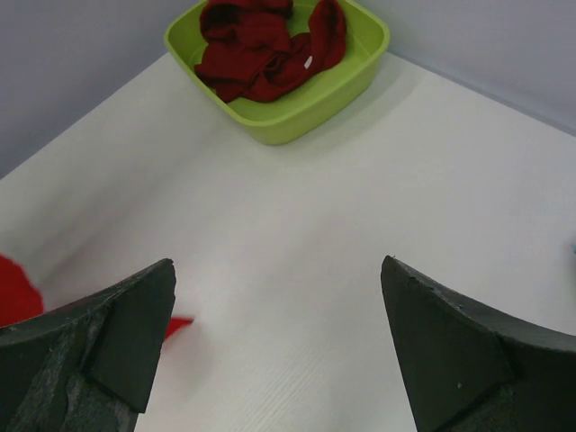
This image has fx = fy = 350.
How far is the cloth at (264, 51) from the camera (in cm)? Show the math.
Real size ≈ 24.9 cm
Edges: (205, 51), (345, 51)
Size in pixels = 345 − 205 = 140 px
Depth = focal length × real size ÷ size in pixels = 350 × 24.9 ÷ 140 = 62.2 cm
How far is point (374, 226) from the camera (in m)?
0.464
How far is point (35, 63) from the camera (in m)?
0.639
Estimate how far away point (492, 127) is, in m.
0.499
